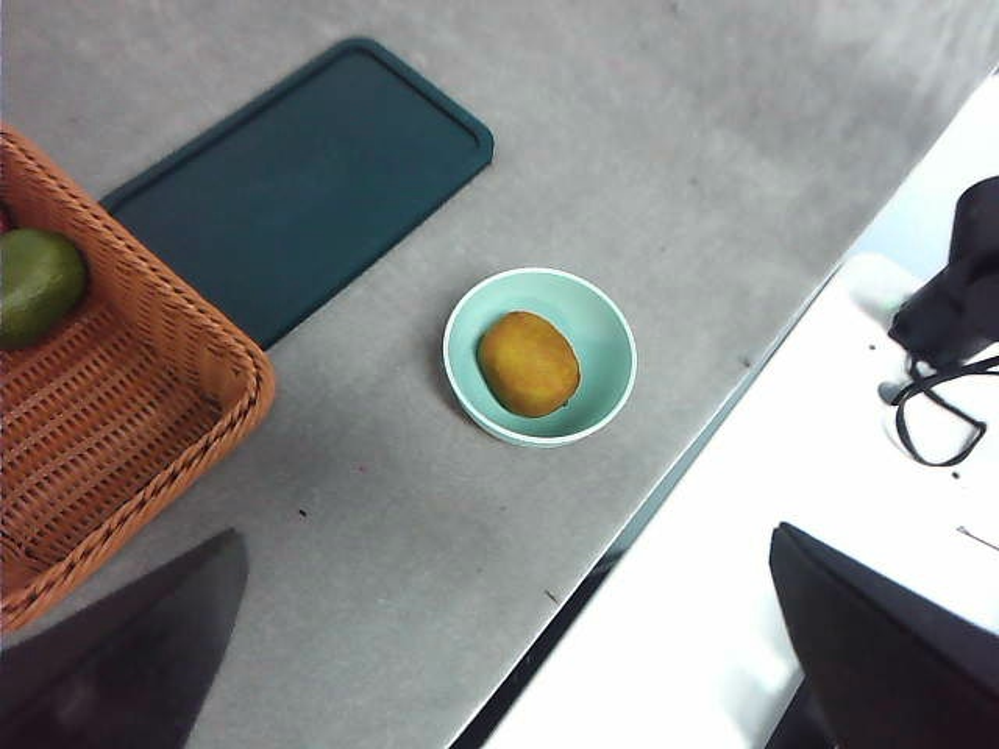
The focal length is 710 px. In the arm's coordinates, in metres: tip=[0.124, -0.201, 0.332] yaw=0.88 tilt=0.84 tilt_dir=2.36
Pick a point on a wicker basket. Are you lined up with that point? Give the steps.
Wicker basket: pixel (119, 409)
Going straight down, the gripper lands at: (464, 685)
Offset right in the image: about -0.211 m
Offset up in the image: about 0.152 m
Image right, in the arm's axes = (cos(yaw), sin(yaw)) = (cos(0.88), sin(0.88)) = (0.637, 0.771)
Image up, in the arm's axes = (-sin(yaw), cos(yaw)) = (-0.771, 0.637)
Move = offset right * image right + offset up * image up = -0.211 * (0.637, 0.771) + 0.152 * (-0.771, 0.637) = (-0.252, -0.066) m
New position = tip + move = (0.124, -0.201) + (-0.252, -0.066) = (-0.128, -0.267) m
Length of the move = sqrt((-0.252)^2 + (-0.066)^2) = 0.260 m
Lined up (within 0.02 m)? 0.260 >= 0.02, so no
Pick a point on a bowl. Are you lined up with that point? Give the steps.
Bowl: pixel (567, 300)
Going straight down, the gripper lands at: (464, 685)
Offset right in the image: about 0.062 m
Offset up in the image: about 0.231 m
Image right, in the arm's axes = (cos(yaw), sin(yaw)) = (cos(0.88), sin(0.88)) = (0.637, 0.771)
Image up, in the arm's axes = (-sin(yaw), cos(yaw)) = (-0.771, 0.637)
Move = offset right * image right + offset up * image up = 0.062 * (0.637, 0.771) + 0.231 * (-0.771, 0.637) = (-0.139, 0.195) m
New position = tip + move = (0.124, -0.201) + (-0.139, 0.195) = (-0.015, -0.006) m
Length of the move = sqrt((-0.139)^2 + 0.195^2) = 0.239 m
Lined up (within 0.02 m)? 0.239 >= 0.02, so no
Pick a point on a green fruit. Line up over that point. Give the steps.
Green fruit: pixel (42, 272)
Going straight down, the gripper lands at: (464, 685)
Offset right in the image: about -0.249 m
Offset up in the image: about 0.215 m
Image right, in the arm's axes = (cos(yaw), sin(yaw)) = (cos(0.88), sin(0.88)) = (0.637, 0.771)
Image up, in the arm's axes = (-sin(yaw), cos(yaw)) = (-0.771, 0.637)
Move = offset right * image right + offset up * image up = -0.249 * (0.637, 0.771) + 0.215 * (-0.771, 0.637) = (-0.324, -0.055) m
New position = tip + move = (0.124, -0.201) + (-0.324, -0.055) = (-0.200, -0.256) m
Length of the move = sqrt((-0.324)^2 + (-0.055)^2) = 0.329 m
Lined up before the move (within 0.02 m)? 0.329 >= 0.02, so no
